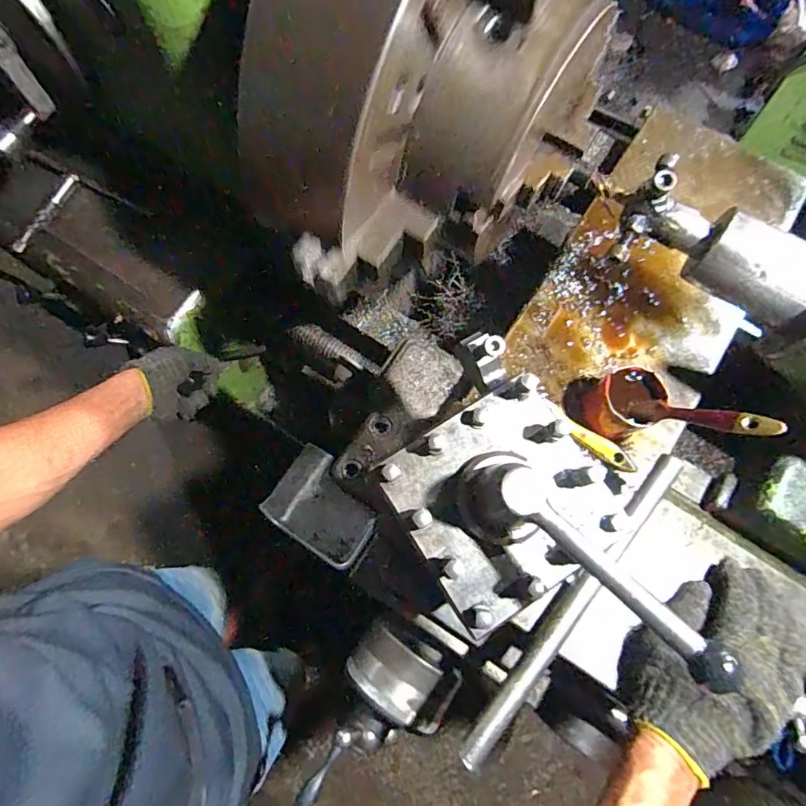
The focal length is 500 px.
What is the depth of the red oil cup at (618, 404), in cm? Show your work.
Edge pixels: (581, 423), (660, 381)
True span ≈ 9.1 cm
Apparent span = √((660 - 581)² + (423 - 381)²) = 89 px
Distance from the camera = focal length · true span / apparent span = 500 · 9.1 / 89 = 51.1 cm
